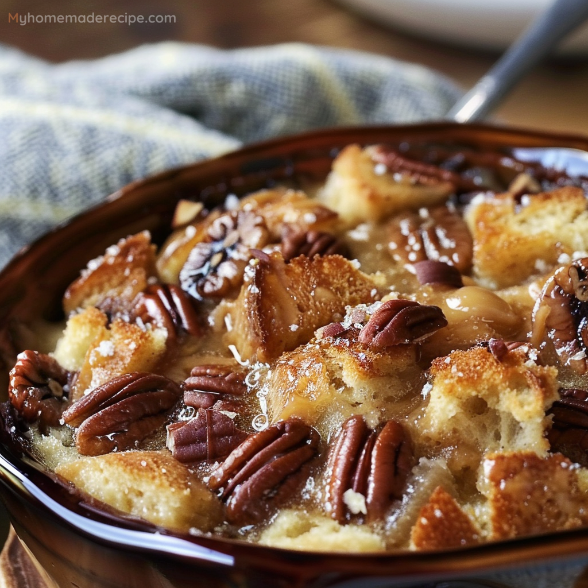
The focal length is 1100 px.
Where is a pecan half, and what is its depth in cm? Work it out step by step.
Pixel: (121, 412)
Edge pixels: (75, 434), (177, 386)
Apparent size = √((177 - 75)² + (434 - 386)²) = 113 px
Real size ≈ 2.6 cm
Depth = focal length · real size / apparent size = 1100 · 2.6 / 113 = 25.3 cm
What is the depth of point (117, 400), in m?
0.25
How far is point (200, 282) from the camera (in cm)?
28.2
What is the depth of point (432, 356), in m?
0.25
